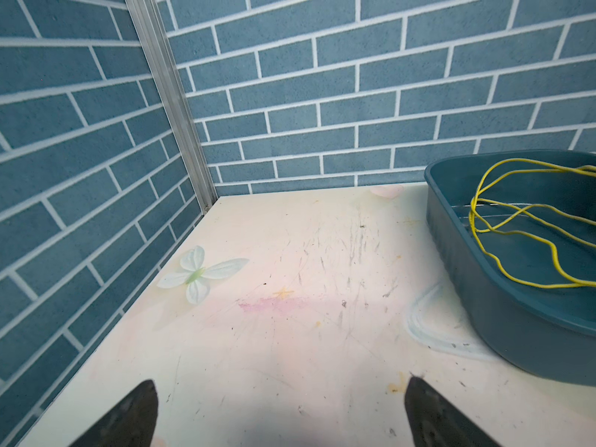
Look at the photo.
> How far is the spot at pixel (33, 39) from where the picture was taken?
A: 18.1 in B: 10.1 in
B: 10.1 in
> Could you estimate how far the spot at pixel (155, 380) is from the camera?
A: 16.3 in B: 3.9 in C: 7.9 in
C: 7.9 in
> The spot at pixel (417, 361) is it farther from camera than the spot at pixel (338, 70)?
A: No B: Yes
A: No
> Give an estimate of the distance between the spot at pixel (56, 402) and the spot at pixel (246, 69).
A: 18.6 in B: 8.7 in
A: 18.6 in
